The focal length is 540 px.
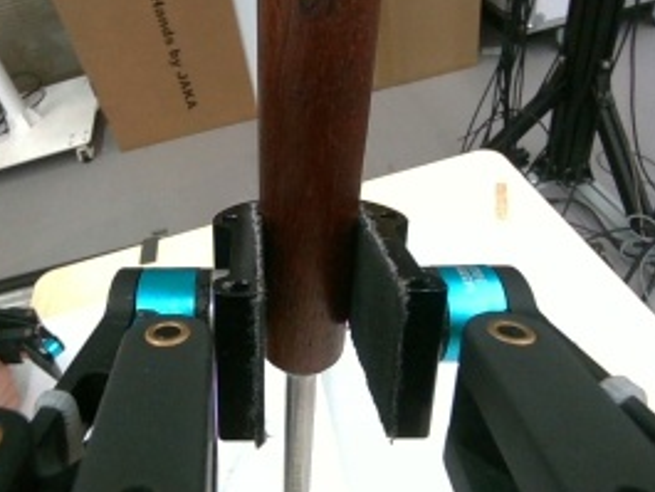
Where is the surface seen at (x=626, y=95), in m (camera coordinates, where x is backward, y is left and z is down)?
(-1.790, -0.916, -0.470)

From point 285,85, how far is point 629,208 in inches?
56.32

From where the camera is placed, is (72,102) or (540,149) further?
(72,102)

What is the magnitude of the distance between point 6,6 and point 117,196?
1.219 meters

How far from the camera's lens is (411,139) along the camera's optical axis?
1.823 metres

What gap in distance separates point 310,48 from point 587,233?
1.451 m

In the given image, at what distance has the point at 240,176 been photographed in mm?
1797

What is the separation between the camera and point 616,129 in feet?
4.374

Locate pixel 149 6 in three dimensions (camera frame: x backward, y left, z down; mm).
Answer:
(-1704, 593, -804)

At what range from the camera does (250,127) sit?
6.599 feet

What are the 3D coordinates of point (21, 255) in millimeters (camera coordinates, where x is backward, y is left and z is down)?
(-1686, 1031, 36)

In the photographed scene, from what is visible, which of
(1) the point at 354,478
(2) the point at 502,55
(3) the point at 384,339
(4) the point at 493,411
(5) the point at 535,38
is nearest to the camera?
(4) the point at 493,411

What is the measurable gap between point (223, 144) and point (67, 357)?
1.523m

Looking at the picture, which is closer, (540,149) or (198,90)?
(540,149)

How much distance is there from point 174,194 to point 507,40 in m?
1.107

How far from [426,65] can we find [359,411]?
184.3 centimetres

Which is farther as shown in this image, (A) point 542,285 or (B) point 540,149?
(B) point 540,149

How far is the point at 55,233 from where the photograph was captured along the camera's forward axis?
1.743m

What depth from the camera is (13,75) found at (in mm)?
2422

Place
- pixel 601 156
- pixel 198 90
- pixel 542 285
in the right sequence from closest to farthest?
pixel 542 285 < pixel 601 156 < pixel 198 90

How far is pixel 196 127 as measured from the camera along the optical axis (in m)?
2.034

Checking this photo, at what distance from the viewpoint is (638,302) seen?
0.507 meters

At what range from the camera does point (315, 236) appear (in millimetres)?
97
